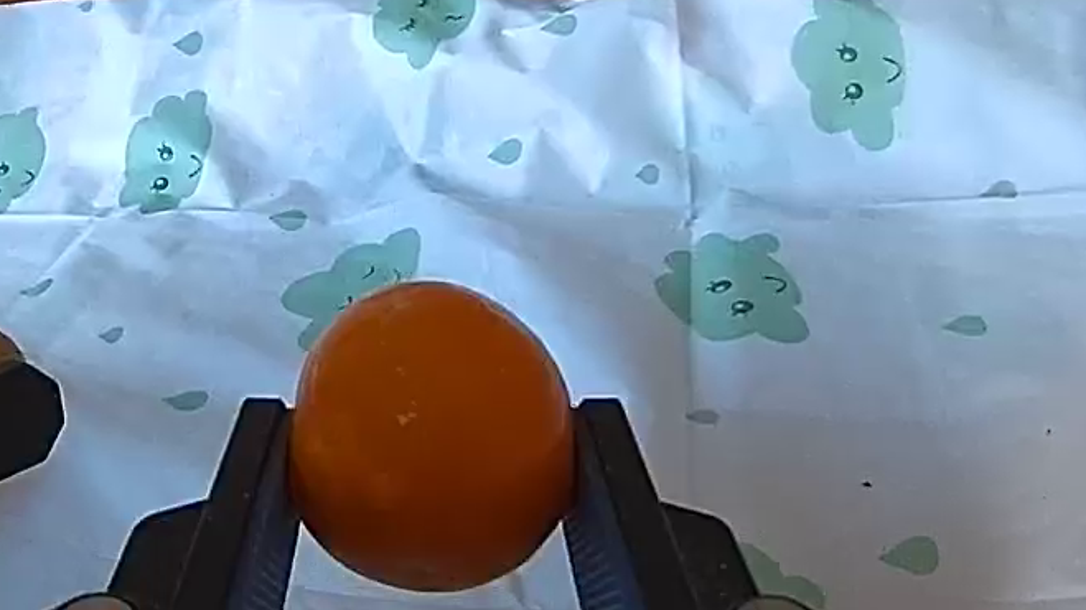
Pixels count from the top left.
[request] The orange near (432, 427) width? Report lengths in metres. Roughly is fine. Number only.
[reply] 0.03
[request] How far into the scene is the orange near (432, 427), counting from the camera? Report lengths in metres. Roughly is fine. Number only.
[reply] 0.10
